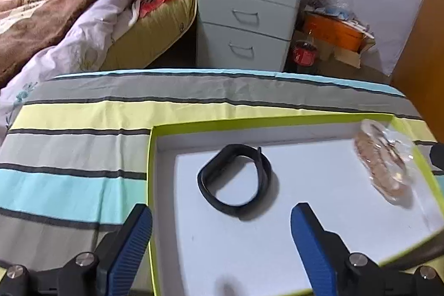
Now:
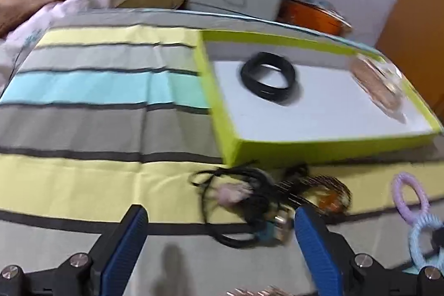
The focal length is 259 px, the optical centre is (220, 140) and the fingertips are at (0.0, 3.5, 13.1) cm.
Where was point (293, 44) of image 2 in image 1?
[276, 123]
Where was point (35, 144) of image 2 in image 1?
[7, 257]
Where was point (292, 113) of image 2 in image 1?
[256, 232]
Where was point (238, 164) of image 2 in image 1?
out of view
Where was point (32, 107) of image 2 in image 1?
[4, 213]
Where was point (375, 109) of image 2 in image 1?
[374, 197]
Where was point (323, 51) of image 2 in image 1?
[316, 124]
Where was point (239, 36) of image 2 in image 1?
[204, 125]
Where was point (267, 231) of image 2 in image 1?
out of view
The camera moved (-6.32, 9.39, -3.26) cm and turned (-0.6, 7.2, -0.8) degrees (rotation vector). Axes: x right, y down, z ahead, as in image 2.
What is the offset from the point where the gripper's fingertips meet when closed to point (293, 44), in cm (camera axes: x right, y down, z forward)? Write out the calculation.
In image 1: (276, 123)
Lens distortion: too large to triangulate
Estimated depth ≈ 27.9 cm
Right of the camera ≈ 8.6 cm
Down from the camera ≈ -11.2 cm
From the fingertips = (right, down, depth) - fingertips = (8.6, -11.2, 27.9) - (0.0, 3.5, 13.1) = (8.6, -14.7, 14.8) cm
Between the fingers? no
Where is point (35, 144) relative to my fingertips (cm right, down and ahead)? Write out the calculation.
In image 1: (7, 257)
Lens distortion: too large to triangulate
Estimated depth ≈ 15.8 cm
Right of the camera ≈ -13.9 cm
Down from the camera ≈ 0.3 cm
From the fingertips = (right, down, depth) - fingertips = (-13.9, 0.3, 15.8) - (0.0, 3.5, 13.1) = (-13.9, -3.2, 2.7) cm
Between the fingers? no
